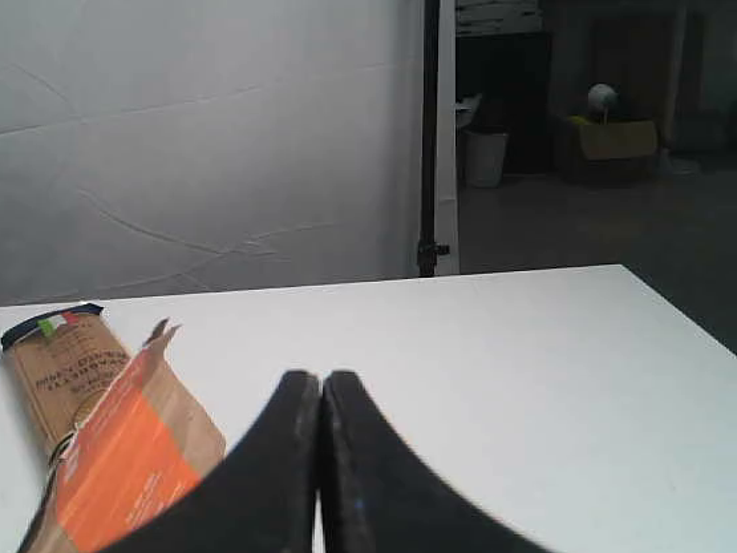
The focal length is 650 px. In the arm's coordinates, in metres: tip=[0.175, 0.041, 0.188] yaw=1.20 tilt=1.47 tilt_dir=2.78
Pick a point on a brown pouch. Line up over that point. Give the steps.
Brown pouch: at (118, 473)
Where the gripper would land: below the picture
Error right in the picture ≈ -0.066 m
Error up in the picture ≈ 0.070 m
Picture right, in the arm's axes = (cos(yaw), sin(yaw)) = (cos(1.20), sin(1.20)) = (0.362, 0.932)
Picture up, in the arm's axes = (-sin(yaw), cos(yaw)) = (-0.932, 0.362)
Move = error right * picture right + error up * picture up = -0.066 * (0.362, 0.932) + 0.070 * (-0.932, 0.362) = (-0.089, -0.036) m
Target = tip + move = (0.175, 0.041) + (-0.089, -0.036) = (0.086, 0.005) m
Length of the move = sqrt((-0.089)^2 + (-0.036)^2) = 0.096 m
Lined up before moving (within 0.02 m)? 0.096 >= 0.02, so no
